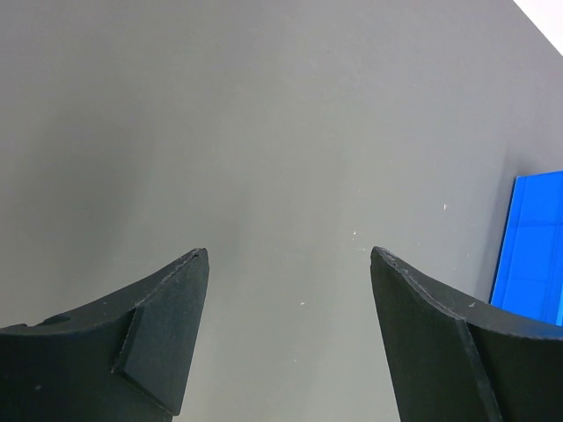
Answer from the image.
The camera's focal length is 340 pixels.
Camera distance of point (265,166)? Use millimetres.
314

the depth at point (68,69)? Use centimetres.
24.2

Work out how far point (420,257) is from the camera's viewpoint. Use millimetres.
410

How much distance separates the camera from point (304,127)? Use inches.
13.4

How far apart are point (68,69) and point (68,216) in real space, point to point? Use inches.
4.2

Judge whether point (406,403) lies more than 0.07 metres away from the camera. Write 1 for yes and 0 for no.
1

